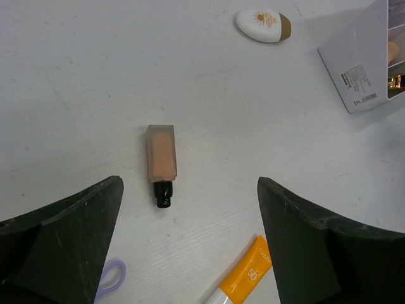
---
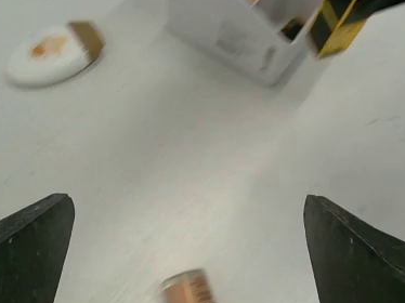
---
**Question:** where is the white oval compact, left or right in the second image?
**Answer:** left

